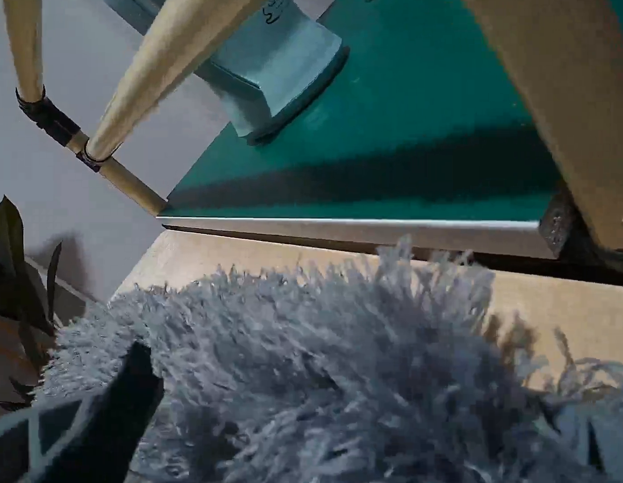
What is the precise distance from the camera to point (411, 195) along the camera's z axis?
185 mm

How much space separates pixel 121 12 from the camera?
1.033ft

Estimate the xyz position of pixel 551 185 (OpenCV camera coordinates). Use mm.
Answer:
(76, -18, 132)

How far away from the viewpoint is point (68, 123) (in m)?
0.526

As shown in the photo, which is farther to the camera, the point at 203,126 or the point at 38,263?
the point at 203,126

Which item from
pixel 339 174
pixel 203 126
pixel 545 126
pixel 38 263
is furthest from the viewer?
pixel 203 126

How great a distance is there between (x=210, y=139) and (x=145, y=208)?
1129 mm

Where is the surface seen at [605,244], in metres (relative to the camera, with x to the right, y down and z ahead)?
(0.087, 0.000, 0.120)

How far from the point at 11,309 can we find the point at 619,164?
1.320m

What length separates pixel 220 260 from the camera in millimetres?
371

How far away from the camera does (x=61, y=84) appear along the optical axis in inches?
54.34

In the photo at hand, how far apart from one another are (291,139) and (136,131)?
1326 millimetres

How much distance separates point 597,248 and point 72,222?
156.9 cm

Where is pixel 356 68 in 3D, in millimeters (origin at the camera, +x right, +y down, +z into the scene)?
(39, -149, 370)

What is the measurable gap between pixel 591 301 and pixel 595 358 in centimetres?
2.0

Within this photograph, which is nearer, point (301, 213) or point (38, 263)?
point (301, 213)

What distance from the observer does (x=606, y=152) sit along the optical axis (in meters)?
0.099

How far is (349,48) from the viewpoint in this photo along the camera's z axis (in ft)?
1.395

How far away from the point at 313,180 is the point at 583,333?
18.4 cm

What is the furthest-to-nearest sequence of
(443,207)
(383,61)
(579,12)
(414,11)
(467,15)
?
(414,11)
(383,61)
(467,15)
(443,207)
(579,12)

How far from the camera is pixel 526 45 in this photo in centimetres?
8.7

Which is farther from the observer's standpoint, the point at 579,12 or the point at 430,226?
the point at 430,226

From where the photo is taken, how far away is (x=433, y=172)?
0.186 metres
